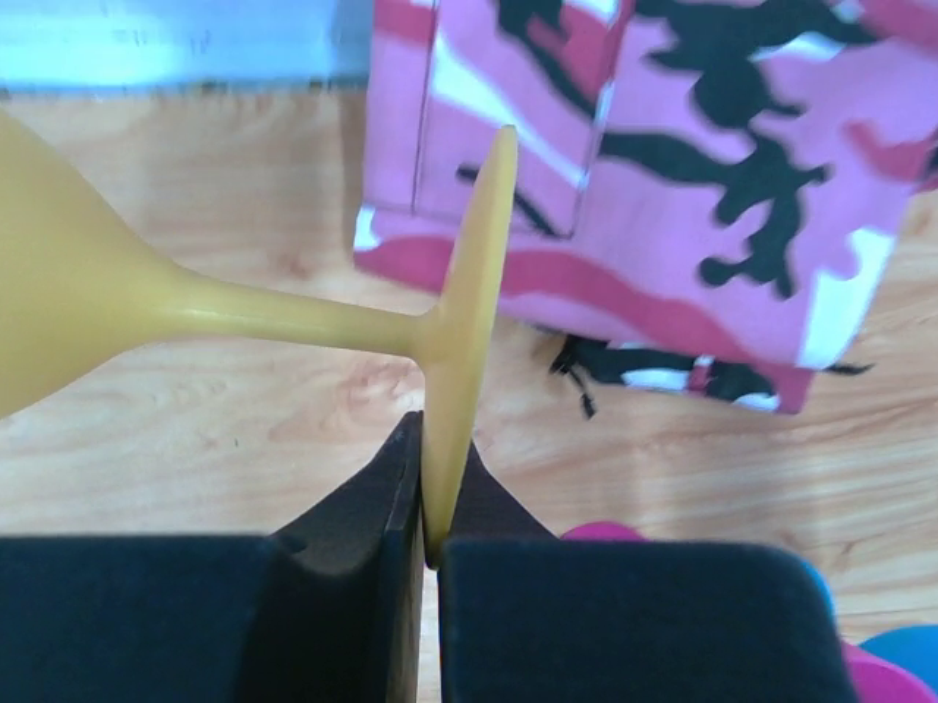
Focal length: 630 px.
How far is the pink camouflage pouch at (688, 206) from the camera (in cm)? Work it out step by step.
Physical size ~ 23.7 cm
Opposite edges: (362, 206), (905, 206)
Apparent size = 905 - 362 = 543 px
Depth = focal length * physical size / apparent size = 630 * 23.7 / 543 = 27.5 cm
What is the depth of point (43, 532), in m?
0.289
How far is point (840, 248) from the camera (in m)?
0.272
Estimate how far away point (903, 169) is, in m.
0.271
